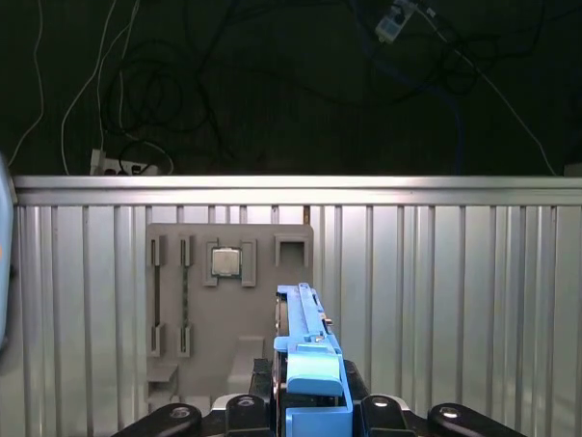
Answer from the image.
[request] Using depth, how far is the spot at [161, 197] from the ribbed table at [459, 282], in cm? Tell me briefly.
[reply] About 39.1 centimetres.
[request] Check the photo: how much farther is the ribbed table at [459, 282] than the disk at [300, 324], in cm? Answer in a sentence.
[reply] The ribbed table at [459, 282] is 31.8 centimetres farther back.
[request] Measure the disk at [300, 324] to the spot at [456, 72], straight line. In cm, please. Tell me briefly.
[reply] Close to 137.7 centimetres.
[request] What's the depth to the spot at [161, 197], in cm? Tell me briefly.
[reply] Approximately 47.3 centimetres.
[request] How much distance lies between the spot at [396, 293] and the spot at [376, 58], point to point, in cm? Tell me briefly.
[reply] Around 104.3 centimetres.
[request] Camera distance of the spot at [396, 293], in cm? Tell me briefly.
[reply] Roughly 48.2 centimetres.
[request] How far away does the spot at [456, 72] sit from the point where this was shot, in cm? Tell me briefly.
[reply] 130.4 centimetres.
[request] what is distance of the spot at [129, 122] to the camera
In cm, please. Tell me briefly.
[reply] About 128.4 centimetres.
